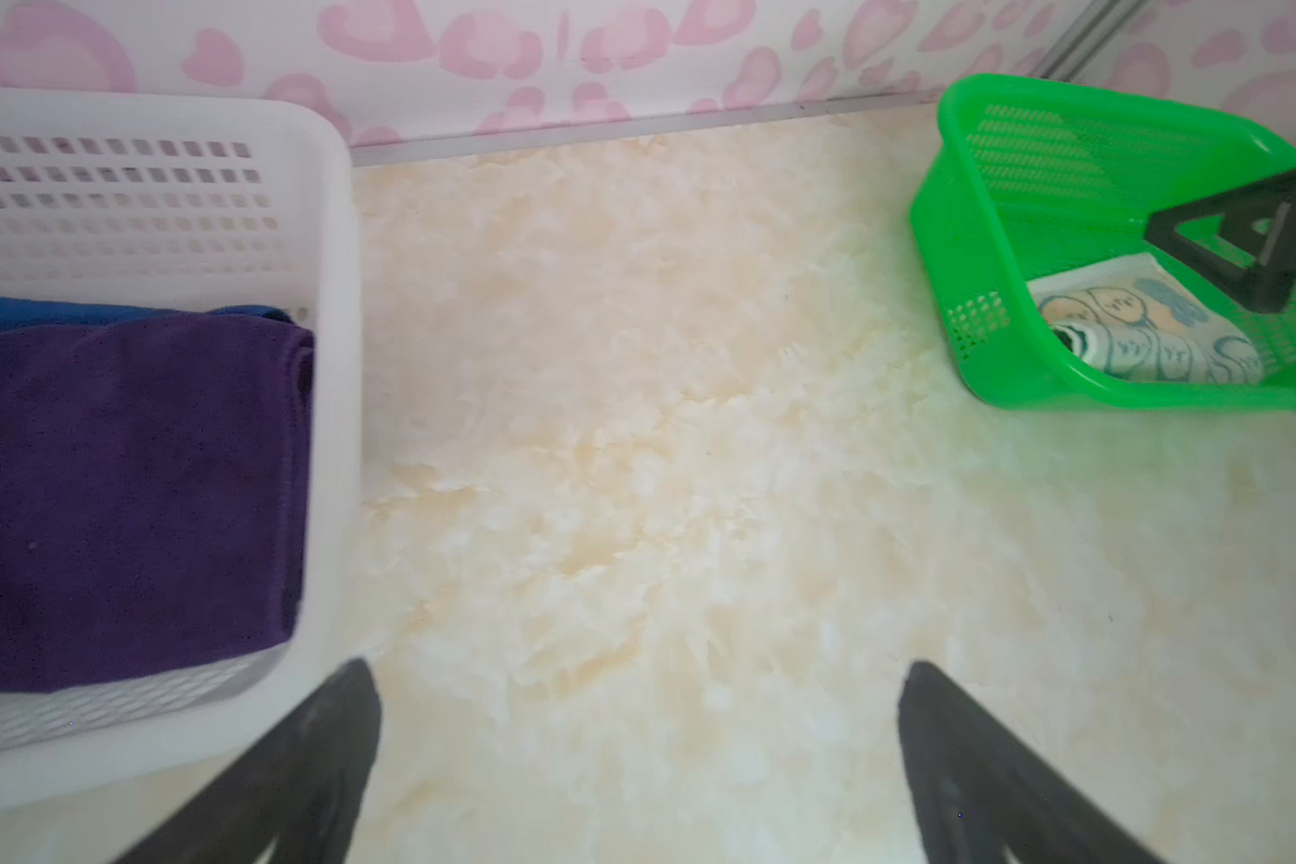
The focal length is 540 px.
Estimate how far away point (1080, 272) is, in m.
0.485
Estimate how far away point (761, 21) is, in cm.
45.9
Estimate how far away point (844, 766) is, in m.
0.298
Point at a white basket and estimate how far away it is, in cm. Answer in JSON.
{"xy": [40, 195], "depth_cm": 28.2}
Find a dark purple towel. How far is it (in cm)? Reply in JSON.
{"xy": [94, 458], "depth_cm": 24.9}
